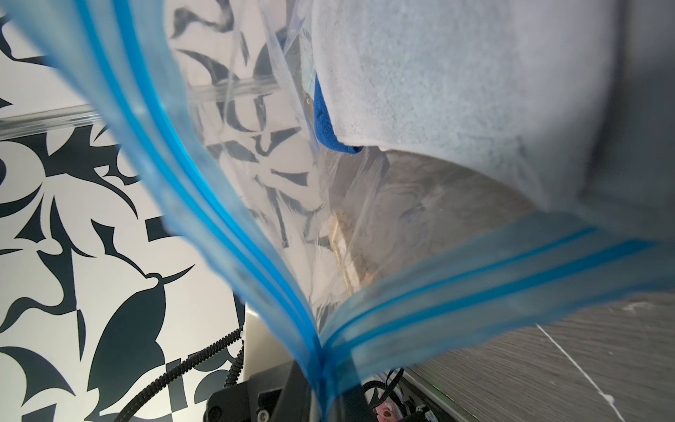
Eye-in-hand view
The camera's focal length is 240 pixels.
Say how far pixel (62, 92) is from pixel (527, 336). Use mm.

Close to 977 millimeters.

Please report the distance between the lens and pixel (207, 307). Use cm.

It's roughly 58.5 centimeters from the lens.

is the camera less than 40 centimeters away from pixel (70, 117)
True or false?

false

